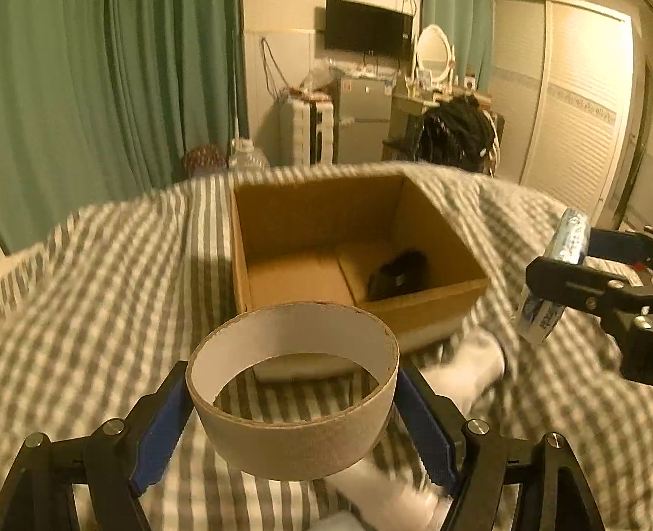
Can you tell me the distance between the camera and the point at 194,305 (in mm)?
281

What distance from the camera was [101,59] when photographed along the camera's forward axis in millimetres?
1155

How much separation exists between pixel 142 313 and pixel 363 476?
0.247 m

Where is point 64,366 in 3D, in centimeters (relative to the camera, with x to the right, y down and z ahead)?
(-19.5, 7.3, 15.3)

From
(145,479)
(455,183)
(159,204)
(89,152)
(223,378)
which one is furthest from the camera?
(89,152)

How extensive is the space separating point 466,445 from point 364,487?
16.1cm

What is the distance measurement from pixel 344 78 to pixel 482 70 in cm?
165.2

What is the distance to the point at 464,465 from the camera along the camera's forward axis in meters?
0.062

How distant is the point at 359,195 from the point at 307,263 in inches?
4.26

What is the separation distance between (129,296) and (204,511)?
0.202 meters

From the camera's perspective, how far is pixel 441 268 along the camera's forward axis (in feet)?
1.061

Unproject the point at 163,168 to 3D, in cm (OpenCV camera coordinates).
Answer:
(-120.0, -75.9, 196.2)

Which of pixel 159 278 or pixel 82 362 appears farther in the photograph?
pixel 159 278

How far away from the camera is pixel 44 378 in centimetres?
13.7

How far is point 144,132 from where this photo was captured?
1.734 m

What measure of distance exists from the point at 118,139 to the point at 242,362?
7.117 feet

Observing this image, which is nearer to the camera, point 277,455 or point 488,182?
point 277,455

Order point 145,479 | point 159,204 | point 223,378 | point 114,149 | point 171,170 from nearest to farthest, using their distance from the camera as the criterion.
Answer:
point 145,479 → point 223,378 → point 159,204 → point 114,149 → point 171,170

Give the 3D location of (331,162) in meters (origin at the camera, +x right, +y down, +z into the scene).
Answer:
(0.041, -0.692, 1.951)

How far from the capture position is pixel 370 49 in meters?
1.871

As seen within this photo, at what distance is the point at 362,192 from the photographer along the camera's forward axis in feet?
1.208

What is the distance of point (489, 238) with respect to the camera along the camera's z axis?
0.434m

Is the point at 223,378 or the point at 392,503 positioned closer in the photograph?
the point at 223,378
